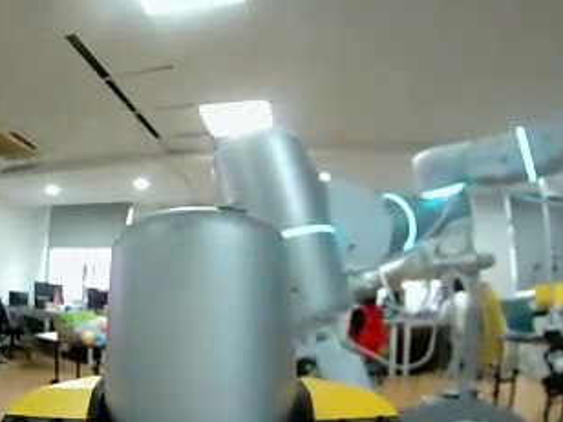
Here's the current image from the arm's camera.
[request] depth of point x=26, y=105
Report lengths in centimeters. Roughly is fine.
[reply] ~276 cm.
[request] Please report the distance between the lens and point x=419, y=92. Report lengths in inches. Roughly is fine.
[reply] ~122 in.
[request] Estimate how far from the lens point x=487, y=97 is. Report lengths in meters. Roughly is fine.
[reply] ~3.11 m.
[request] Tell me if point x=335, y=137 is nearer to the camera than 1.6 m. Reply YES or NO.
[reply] NO.
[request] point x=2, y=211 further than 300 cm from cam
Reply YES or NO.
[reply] YES.
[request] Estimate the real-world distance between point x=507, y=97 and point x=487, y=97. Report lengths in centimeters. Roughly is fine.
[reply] ~23 cm.
